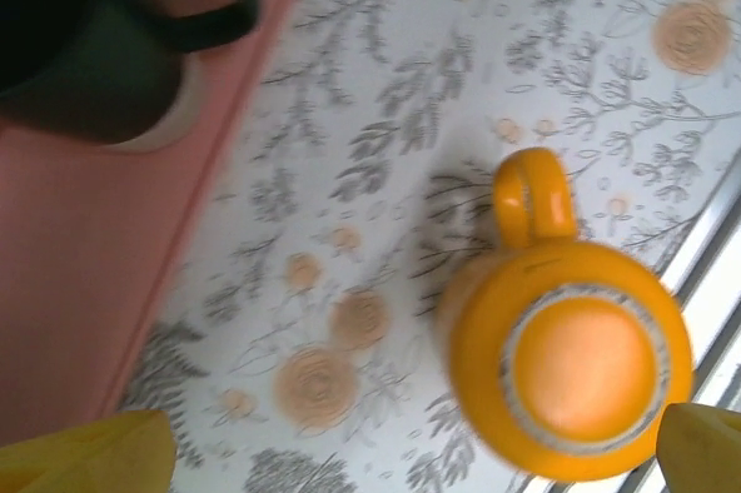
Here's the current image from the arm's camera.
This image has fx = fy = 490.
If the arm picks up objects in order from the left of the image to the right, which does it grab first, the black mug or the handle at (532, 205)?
the black mug
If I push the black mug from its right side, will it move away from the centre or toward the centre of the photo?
away from the centre
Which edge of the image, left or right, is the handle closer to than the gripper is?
right
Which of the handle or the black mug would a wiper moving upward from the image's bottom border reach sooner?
the handle
